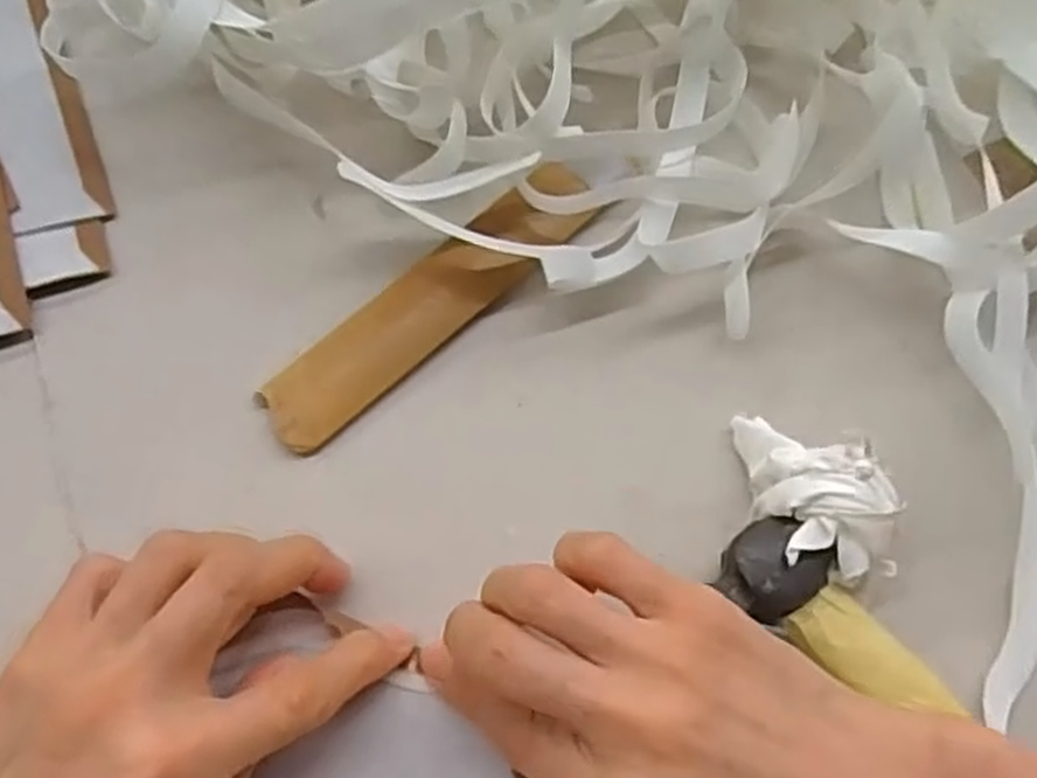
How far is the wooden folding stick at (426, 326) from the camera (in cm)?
34.3
